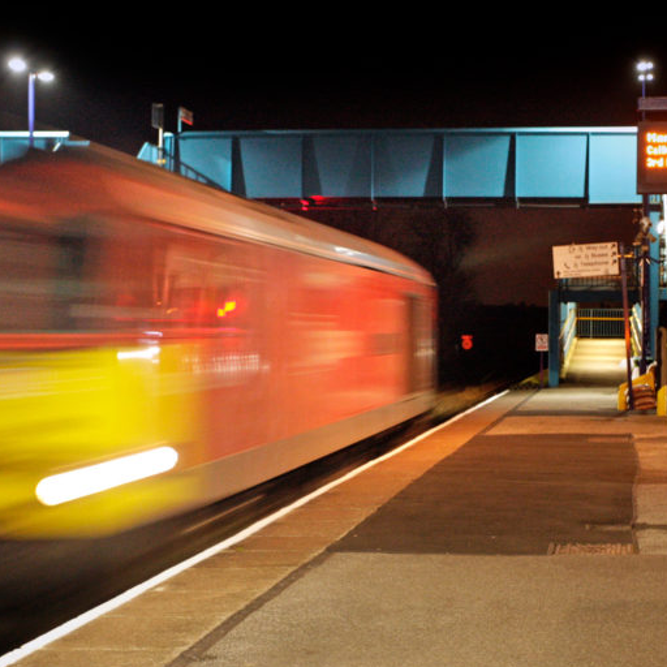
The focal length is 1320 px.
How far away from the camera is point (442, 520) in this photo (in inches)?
454

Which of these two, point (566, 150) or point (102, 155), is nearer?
point (102, 155)

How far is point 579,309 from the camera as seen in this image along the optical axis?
255 feet

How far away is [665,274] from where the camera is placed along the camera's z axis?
4057 cm

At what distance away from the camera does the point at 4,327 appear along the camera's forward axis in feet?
30.8

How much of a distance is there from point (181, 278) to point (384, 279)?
352 inches

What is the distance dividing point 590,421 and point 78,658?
19776 mm

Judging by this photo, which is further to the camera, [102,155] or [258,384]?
[258,384]

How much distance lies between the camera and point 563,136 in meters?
35.5

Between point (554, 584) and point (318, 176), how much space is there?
28.7 meters

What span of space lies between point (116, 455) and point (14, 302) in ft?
4.27

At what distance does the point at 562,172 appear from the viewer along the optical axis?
117ft

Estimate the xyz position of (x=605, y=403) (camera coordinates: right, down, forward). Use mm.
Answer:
(6723, 1726, 32649)

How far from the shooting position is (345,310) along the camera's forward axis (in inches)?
633

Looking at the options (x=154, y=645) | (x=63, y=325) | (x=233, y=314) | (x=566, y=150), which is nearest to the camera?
(x=154, y=645)

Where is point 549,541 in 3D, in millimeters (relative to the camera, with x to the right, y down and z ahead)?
(1699, 1638, 10373)

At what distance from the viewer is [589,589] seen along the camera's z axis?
8225 millimetres

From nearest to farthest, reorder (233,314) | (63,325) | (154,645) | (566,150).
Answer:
(154,645), (63,325), (233,314), (566,150)

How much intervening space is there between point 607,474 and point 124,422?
25.0 ft

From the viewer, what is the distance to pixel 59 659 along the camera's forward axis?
6.48 metres

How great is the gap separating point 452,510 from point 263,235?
3116mm

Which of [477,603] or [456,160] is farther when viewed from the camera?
[456,160]

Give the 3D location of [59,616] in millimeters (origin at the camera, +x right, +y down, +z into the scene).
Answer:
(-1889, 1951, 9044)
